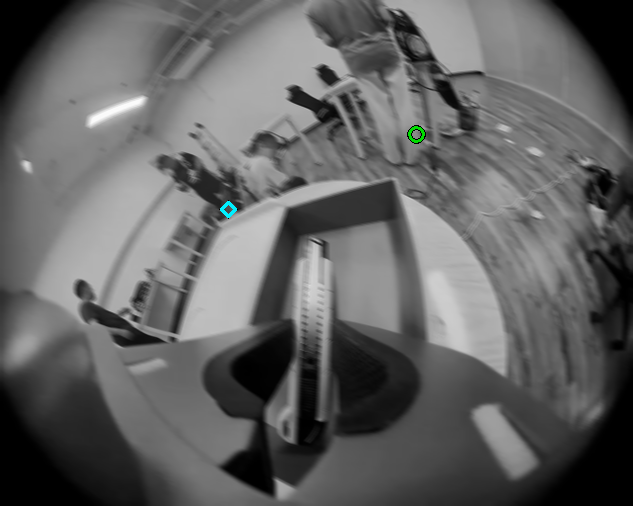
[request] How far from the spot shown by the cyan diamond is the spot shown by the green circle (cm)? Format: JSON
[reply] {"result_cm": 145.0}
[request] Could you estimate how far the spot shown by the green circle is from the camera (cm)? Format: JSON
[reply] {"result_cm": 77.0}
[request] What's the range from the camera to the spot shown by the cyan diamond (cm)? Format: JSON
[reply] {"result_cm": 98.7}
